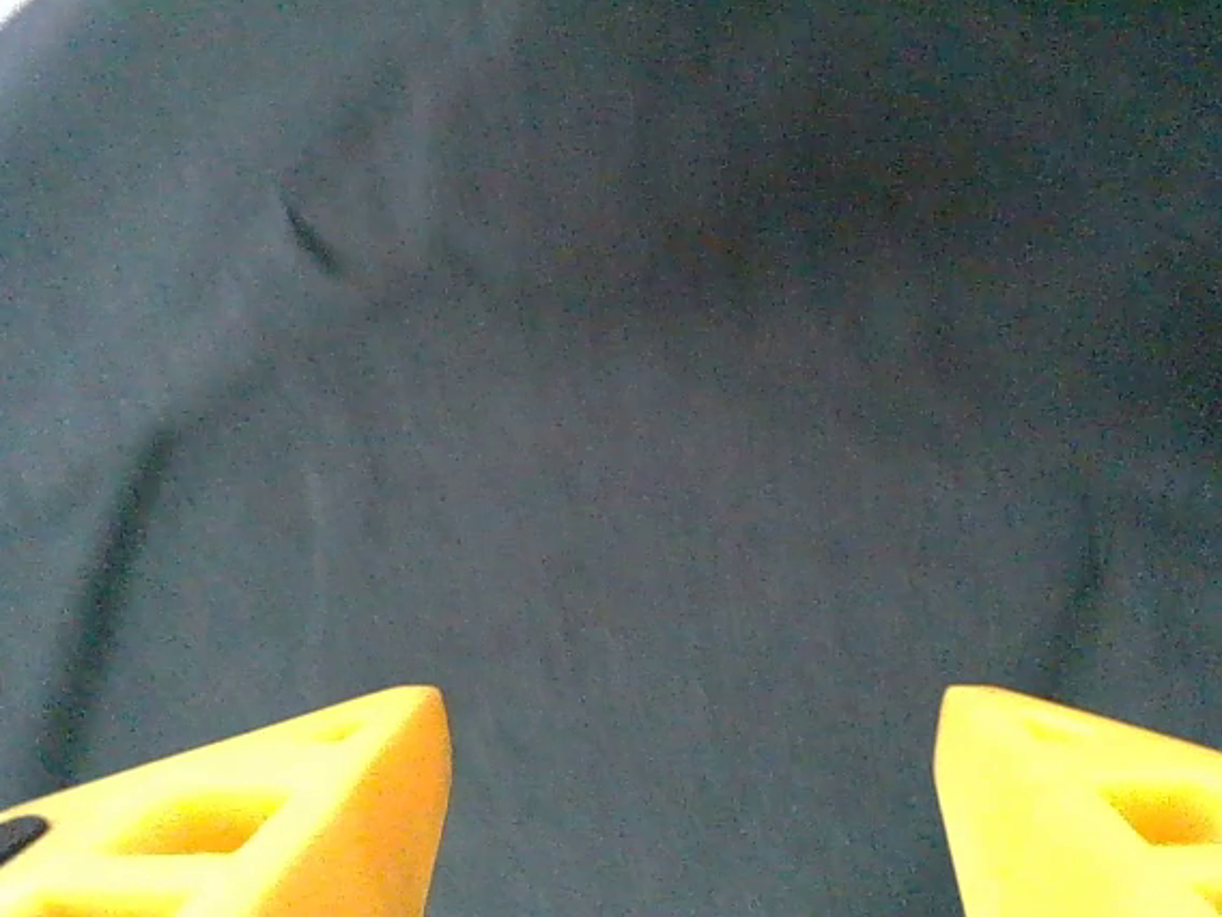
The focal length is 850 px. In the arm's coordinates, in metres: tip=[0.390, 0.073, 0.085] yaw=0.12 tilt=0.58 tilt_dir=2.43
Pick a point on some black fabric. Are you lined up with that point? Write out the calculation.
Black fabric: at (691, 326)
Where the gripper would land: (847, 584)
Error right in the picture ≈ -0.031 m
Error up in the picture ≈ 0.049 m
Picture right, in the arm's axes = (cos(yaw), sin(yaw)) = (cos(0.12), sin(0.12)) = (0.993, 0.120)
Picture up, in the arm's axes = (-sin(yaw), cos(yaw)) = (-0.120, 0.993)
Move = error right × picture right + error up × picture up = -0.031 × (0.993, 0.120) + 0.049 × (-0.120, 0.993) = (-0.037, 0.045) m
Goal = tip + move = (0.390, 0.073) + (-0.037, 0.045) = (0.353, 0.118) m
Length of the move = √((-0.037)² + 0.045²) = 0.058 m
Lined up (within 0.02 m)? 0.058 ≥ 0.02, so no
